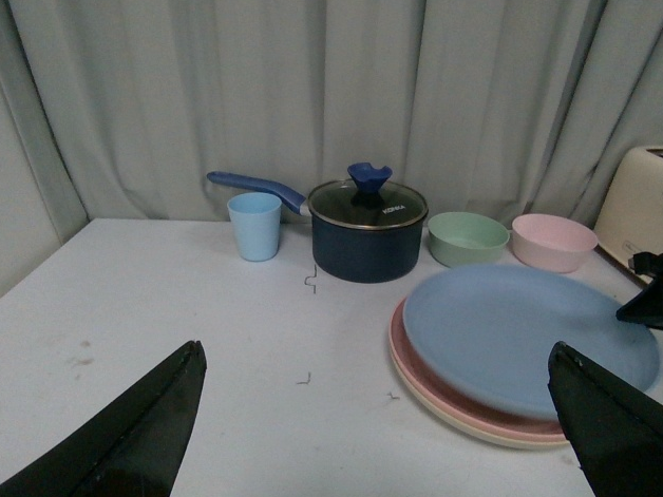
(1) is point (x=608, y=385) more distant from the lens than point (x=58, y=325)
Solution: No
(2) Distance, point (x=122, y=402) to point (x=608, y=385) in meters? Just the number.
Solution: 0.093
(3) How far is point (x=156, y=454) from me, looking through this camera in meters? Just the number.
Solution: 0.078
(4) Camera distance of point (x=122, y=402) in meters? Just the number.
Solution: 0.076
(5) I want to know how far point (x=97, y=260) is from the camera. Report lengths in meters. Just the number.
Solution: 0.617
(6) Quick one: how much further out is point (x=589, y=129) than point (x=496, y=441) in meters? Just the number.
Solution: 0.256
